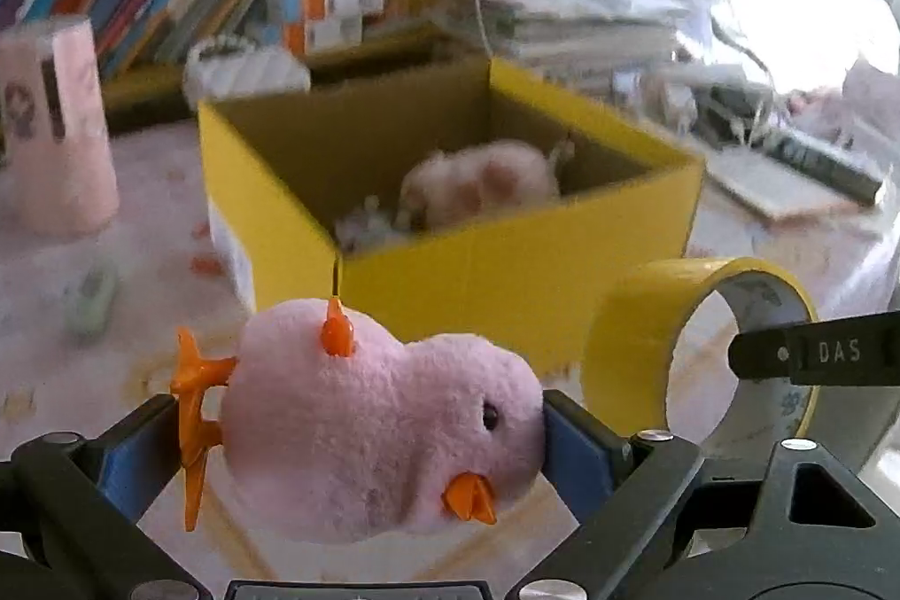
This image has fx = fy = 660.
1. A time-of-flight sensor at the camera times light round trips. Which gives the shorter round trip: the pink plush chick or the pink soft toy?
the pink plush chick
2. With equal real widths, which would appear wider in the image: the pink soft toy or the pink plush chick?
the pink plush chick
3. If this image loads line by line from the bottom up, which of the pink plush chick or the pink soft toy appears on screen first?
the pink plush chick
